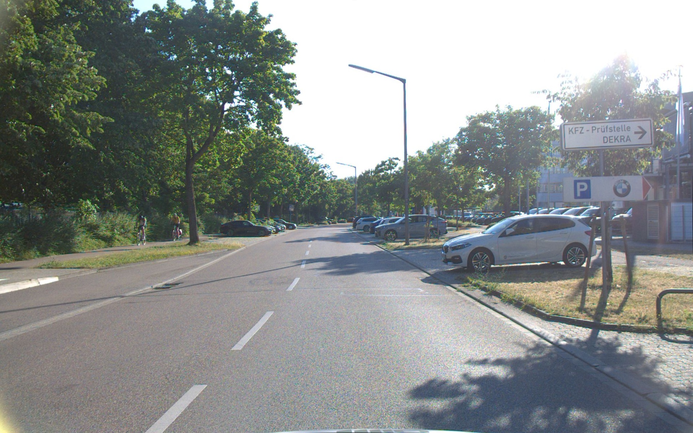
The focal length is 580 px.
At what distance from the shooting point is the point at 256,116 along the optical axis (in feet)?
103

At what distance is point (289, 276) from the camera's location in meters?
16.3

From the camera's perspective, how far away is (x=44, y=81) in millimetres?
15605

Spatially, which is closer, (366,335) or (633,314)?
(366,335)

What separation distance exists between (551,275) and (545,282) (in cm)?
162

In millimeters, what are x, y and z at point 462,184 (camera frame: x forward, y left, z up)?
(50834, -9670, 2363)

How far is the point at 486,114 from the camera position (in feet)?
111

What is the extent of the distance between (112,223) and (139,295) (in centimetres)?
2346

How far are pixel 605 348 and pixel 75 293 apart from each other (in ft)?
38.7

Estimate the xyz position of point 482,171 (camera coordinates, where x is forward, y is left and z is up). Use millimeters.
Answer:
(37681, -8411, 2565)

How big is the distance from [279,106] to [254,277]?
16.8 meters

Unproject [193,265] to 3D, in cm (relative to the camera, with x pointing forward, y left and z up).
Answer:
(2175, 593, -187)

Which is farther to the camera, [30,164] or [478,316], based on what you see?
[30,164]

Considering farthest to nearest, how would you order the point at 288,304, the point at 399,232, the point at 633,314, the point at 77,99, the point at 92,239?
the point at 399,232
the point at 92,239
the point at 77,99
the point at 288,304
the point at 633,314

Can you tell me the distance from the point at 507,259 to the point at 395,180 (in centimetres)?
3640

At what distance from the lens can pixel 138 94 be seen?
104 feet

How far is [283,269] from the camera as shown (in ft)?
62.4

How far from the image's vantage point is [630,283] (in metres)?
11.7

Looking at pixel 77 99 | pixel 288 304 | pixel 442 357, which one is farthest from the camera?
pixel 77 99

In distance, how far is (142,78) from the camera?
2855cm

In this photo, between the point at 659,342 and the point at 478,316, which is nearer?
the point at 659,342

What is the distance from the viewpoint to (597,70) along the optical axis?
39.3 ft

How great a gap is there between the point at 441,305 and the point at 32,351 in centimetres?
647
